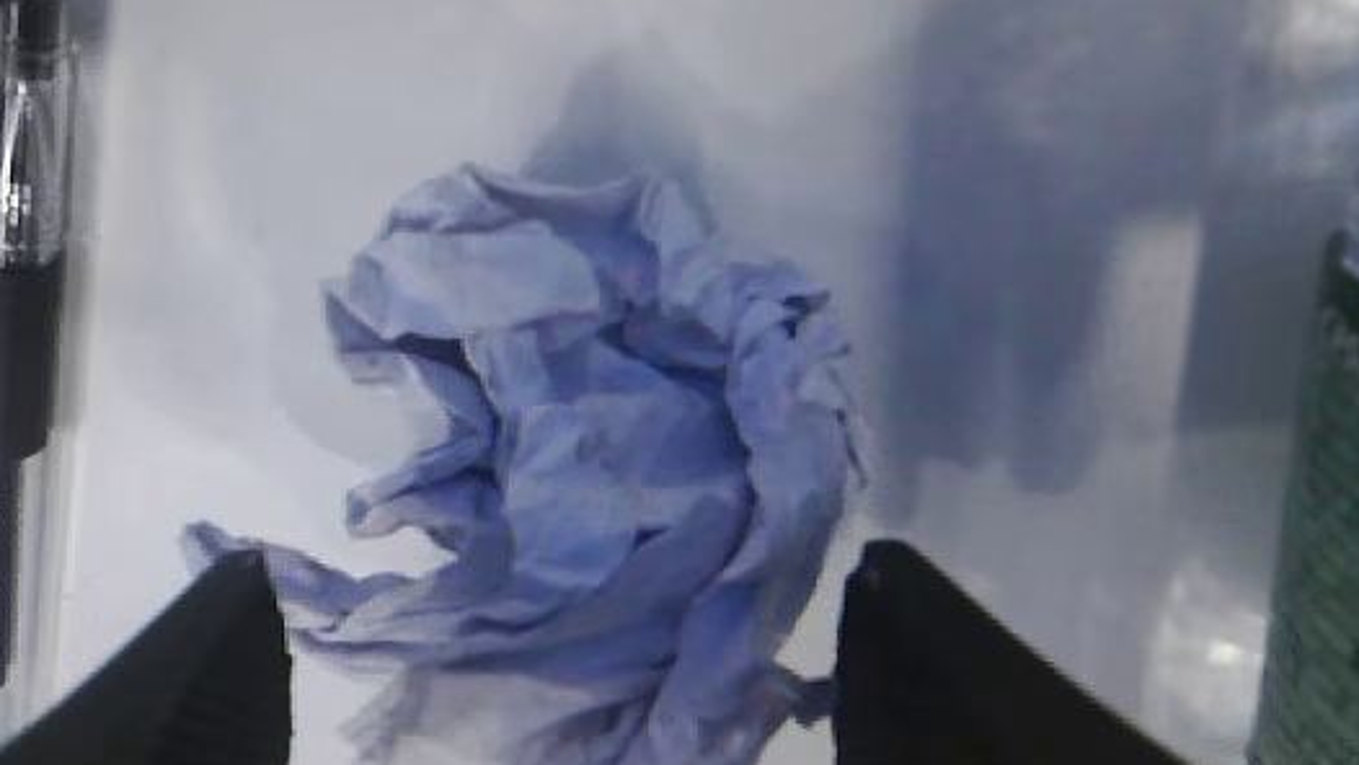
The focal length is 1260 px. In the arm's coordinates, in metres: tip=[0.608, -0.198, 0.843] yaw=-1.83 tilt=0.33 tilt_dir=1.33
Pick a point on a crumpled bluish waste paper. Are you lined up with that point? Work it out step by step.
Crumpled bluish waste paper: pixel (598, 507)
Where the gripper would land: (550, 581)
Error right in the image ~ 0.005 m
Error up in the image ~ 0.010 m
Image right, in the arm's axes = (cos(yaw), sin(yaw)) = (cos(-1.83), sin(-1.83)) = (-0.256, -0.967)
Image up, in the arm's axes = (-sin(yaw), cos(yaw)) = (0.967, -0.256)
Move = error right * image right + error up * image up = 0.005 * (-0.256, -0.967) + 0.010 * (0.967, -0.256) = (0.008, -0.007) m
New position = tip + move = (0.608, -0.198) + (0.008, -0.007) = (0.616, -0.205) m
Length of the move = sqrt(0.008**2 + (-0.007)**2) = 0.011 m
Lined up (within 0.02 m)? 0.011 < 0.02, so yes
